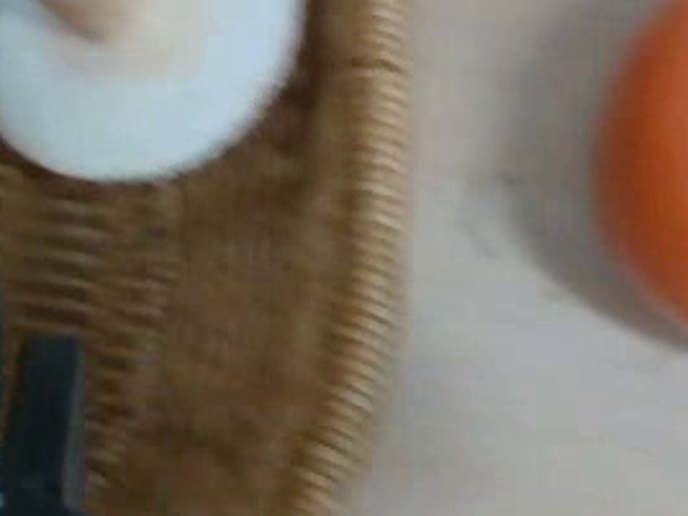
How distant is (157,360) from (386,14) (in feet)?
0.318

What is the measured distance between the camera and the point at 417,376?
34.5 centimetres

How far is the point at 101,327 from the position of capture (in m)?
0.340

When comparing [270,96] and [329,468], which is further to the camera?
[270,96]

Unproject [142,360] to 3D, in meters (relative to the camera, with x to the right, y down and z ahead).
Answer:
(-0.044, 0.023, 0.338)

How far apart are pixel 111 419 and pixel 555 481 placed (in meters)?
0.096

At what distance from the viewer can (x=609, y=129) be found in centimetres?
32.4

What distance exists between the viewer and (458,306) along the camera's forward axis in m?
0.348

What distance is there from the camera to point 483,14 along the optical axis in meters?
0.362

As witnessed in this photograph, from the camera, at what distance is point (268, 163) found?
0.335 meters

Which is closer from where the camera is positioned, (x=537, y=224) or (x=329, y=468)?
(x=329, y=468)

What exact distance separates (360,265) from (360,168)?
0.018m

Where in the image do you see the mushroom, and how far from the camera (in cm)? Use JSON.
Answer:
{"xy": [129, 8], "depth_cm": 30.8}

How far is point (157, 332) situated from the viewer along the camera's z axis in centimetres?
33.9

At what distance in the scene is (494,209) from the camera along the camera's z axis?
35.3 cm

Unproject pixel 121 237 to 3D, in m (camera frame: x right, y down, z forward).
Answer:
(-0.049, -0.004, 0.344)

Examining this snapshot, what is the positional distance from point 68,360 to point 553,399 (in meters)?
0.190
